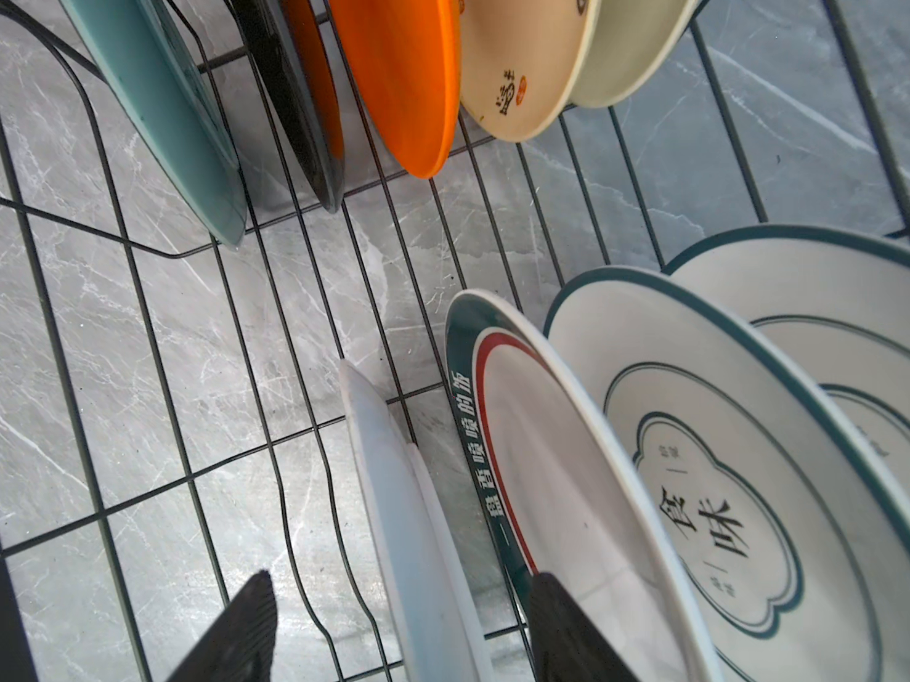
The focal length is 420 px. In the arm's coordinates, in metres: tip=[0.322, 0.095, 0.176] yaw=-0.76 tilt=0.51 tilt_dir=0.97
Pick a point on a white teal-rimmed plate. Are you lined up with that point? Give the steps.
White teal-rimmed plate: pixel (676, 381)
Where the gripper would land: (427, 456)
Error right in the picture: about 0.080 m
Error up in the picture: about 0.045 m
Picture right, in the arm's axes = (cos(yaw), sin(yaw)) = (cos(-0.76), sin(-0.76)) = (0.725, -0.689)
Picture up, in the arm's axes = (-sin(yaw), cos(yaw)) = (0.689, 0.725)
Move = error right * picture right + error up * picture up = 0.080 * (0.725, -0.689) + 0.045 * (0.689, 0.725) = (0.089, -0.022) m
New position = tip + move = (0.322, 0.095) + (0.089, -0.022) = (0.411, 0.073) m
Distance to move = sqrt(0.089^2 + (-0.022)^2) = 0.092 m
Lined up (within 0.02 m)? 0.092 >= 0.02, so no
